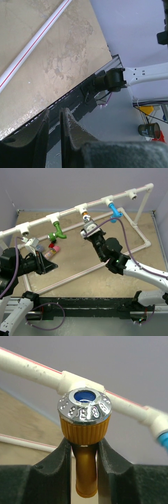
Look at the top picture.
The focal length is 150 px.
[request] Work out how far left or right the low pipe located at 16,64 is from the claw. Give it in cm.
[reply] 13.2 cm to the left.
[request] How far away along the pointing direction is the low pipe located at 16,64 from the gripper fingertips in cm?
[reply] Approximately 25.2 cm.
